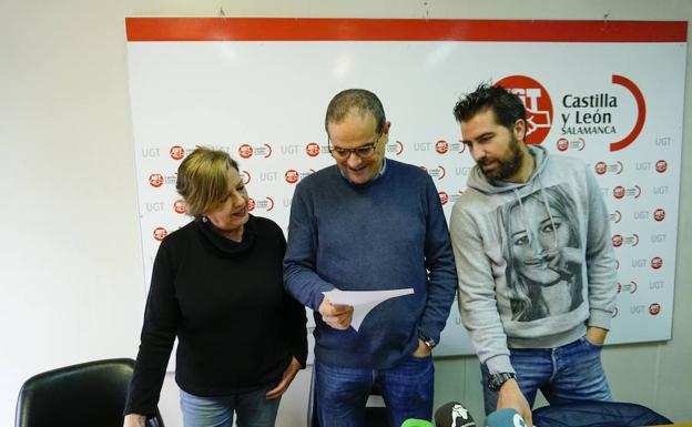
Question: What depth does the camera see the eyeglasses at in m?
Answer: 1.20 m

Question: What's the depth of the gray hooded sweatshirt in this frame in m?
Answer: 1.30 m

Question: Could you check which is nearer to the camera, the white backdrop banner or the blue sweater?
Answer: the blue sweater

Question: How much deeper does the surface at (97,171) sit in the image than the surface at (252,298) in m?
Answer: 0.51 m

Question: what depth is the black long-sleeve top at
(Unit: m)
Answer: 1.25 m

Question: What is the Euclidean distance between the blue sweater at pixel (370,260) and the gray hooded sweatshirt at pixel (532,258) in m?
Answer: 0.45 m

